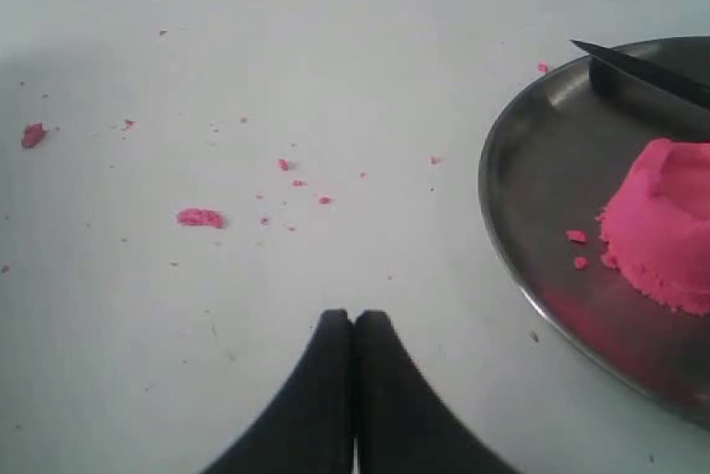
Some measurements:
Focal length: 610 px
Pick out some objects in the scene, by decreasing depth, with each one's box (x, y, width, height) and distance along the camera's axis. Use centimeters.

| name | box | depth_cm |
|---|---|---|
| pink crumb | [21, 124, 26, 26] | 40.6 |
| pink crumb | [177, 208, 48, 21] | 33.3 |
| pink crumb | [565, 230, 23, 14] | 29.4 |

